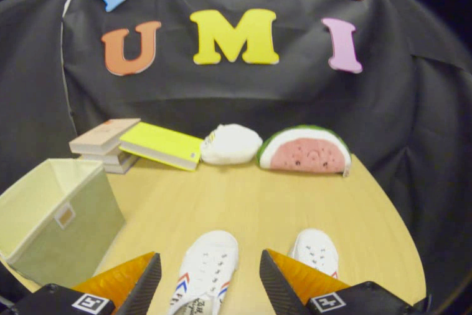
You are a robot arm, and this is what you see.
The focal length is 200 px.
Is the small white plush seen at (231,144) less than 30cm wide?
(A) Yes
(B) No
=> A
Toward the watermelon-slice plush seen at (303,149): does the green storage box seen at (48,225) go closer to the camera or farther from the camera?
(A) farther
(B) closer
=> A
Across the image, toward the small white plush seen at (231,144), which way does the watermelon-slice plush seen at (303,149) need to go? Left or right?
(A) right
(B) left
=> B
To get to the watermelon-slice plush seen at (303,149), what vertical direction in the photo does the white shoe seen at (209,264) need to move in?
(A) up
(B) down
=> A
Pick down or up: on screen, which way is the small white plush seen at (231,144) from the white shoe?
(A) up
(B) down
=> A
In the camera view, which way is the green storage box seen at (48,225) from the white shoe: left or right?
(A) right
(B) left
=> B
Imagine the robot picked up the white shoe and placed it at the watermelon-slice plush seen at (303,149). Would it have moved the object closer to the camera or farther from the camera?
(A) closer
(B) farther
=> B
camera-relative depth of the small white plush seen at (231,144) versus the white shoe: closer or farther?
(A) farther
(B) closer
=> A
